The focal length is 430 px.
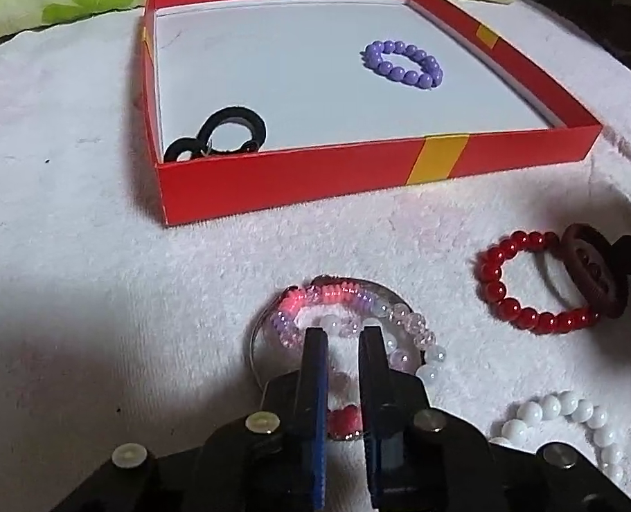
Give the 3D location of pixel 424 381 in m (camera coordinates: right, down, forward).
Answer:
(0.038, 0.045, 0.141)

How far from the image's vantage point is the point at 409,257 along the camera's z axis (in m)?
0.18

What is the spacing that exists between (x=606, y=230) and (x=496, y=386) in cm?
12.9

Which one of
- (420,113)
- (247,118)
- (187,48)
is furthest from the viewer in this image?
(187,48)

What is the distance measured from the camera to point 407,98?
0.818 feet

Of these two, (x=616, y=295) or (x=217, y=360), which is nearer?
(x=217, y=360)

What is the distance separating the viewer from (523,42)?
388 millimetres

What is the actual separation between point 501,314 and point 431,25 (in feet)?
1.01

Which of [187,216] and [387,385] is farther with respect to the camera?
[187,216]

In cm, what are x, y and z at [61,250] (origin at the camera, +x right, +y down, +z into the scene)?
(-11.1, -0.1, 16.2)

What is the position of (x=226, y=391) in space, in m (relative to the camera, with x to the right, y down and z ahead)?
(-0.030, 0.046, 0.136)

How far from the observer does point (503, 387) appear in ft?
0.47

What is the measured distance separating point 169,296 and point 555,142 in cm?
22.1

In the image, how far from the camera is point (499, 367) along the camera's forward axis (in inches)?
5.85

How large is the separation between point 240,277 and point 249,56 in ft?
0.58

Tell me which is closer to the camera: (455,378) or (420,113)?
(455,378)

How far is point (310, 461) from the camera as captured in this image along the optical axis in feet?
0.23

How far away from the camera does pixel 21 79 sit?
24.9 cm

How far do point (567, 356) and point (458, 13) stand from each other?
31.4 centimetres

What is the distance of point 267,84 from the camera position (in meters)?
0.24

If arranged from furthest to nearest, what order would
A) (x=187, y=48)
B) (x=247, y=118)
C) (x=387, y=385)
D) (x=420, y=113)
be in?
(x=187, y=48) → (x=420, y=113) → (x=247, y=118) → (x=387, y=385)

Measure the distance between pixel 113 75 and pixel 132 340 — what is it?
0.21 m

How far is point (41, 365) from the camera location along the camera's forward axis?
13.1cm
